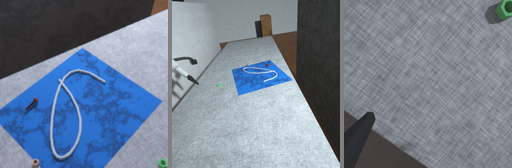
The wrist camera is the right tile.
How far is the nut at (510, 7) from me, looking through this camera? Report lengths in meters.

The camera is 0.133 m from the nut at (510, 7).

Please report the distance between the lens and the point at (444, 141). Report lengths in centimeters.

The point at (444, 141) sits about 14.1 cm away.

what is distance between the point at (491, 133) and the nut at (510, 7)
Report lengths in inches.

The distance is about 5.2 in.

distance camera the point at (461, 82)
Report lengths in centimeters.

Somewhere near 13.7 cm.

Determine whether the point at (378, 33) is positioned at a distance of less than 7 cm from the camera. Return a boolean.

False

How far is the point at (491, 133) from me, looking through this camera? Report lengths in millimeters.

147 mm from the camera.

